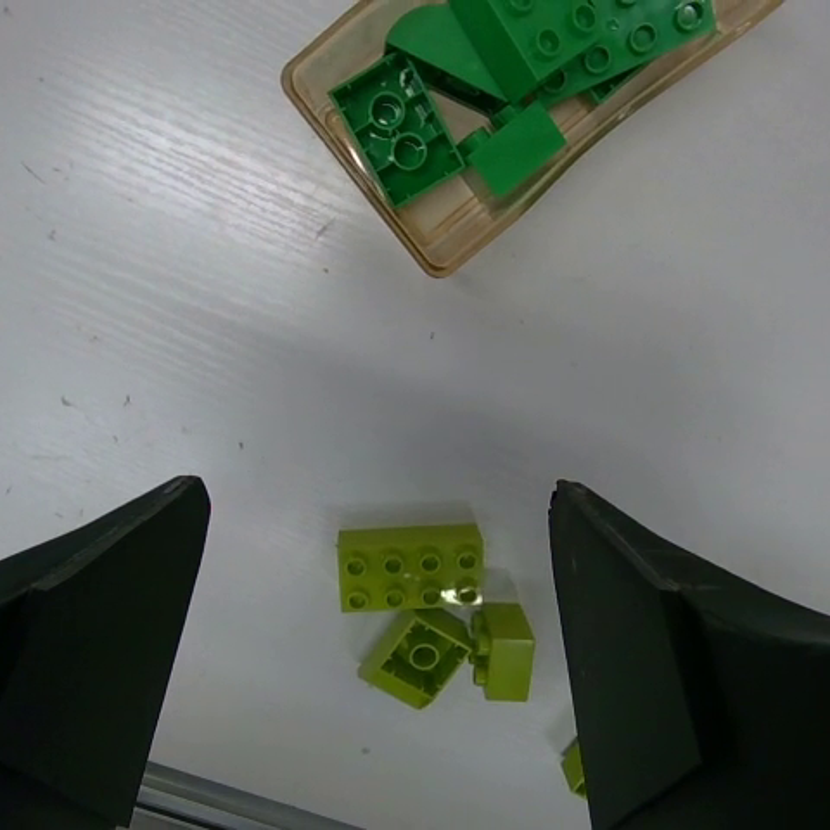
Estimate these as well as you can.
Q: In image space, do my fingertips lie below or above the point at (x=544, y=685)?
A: The fingertips appear above the point at (x=544, y=685) in the image.
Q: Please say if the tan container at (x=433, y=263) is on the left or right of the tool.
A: Right, I think.
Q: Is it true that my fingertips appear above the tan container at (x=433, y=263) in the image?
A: No.
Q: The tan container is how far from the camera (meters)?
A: About 0.219 meters from the camera.
